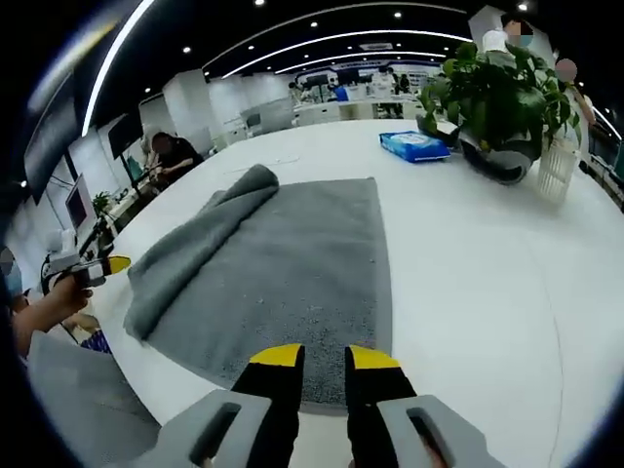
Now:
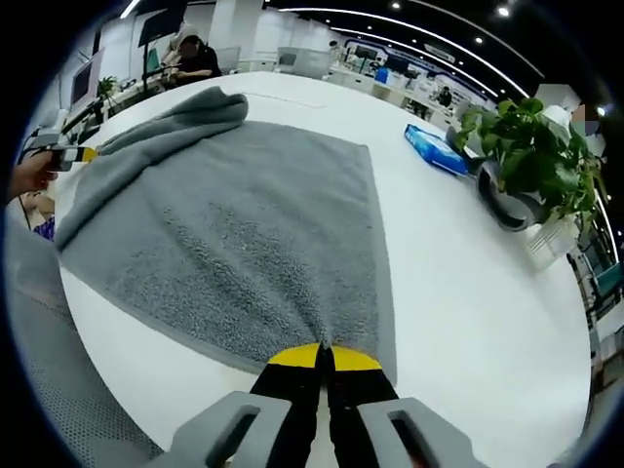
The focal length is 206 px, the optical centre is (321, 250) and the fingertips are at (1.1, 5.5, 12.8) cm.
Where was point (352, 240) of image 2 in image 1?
[361, 278]
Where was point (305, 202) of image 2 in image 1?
[320, 254]
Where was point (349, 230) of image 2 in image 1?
[359, 270]
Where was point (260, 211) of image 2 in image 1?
[290, 274]
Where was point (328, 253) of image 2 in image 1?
[342, 299]
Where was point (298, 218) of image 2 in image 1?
[319, 272]
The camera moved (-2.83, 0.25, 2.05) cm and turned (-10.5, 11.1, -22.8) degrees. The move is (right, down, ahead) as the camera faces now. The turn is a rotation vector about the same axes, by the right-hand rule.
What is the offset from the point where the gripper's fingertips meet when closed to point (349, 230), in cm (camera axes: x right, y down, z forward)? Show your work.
Same point in image 1: (359, 270)
Lens distortion: small
With the camera's turn undone = (359, 270) rotated by (10.5, -11.1, 22.8) degrees = (316, 238)
Disparity in x = 316 - 349 = -33 px
Pixels from centre = 316 - 321 = -5 px
Depth = (focal length × move right - pixels from centre × move ahead) / disparity = (206 × (-2.83) - (-5) × 2.05) / (-33) = (-582.98 - (-10.25)) / (-33) = -572.73 / (-33) = 17.4 cm
Right of the camera = (x - centre x) × depth / focal length = (349 - 321) × 17.4 / 206 = 2.4 cm
Down from the camera = (y - centre y) × depth / focal length = (230 - 250) × 17.4 / 206 = -1.7 cm
Offset = (right, down, depth) - fingertips = (2.4, -1.7, 17.4) - (1.1, 5.5, 12.8) = (1.3, -7.2, 4.6) cm
Between the fingers? no
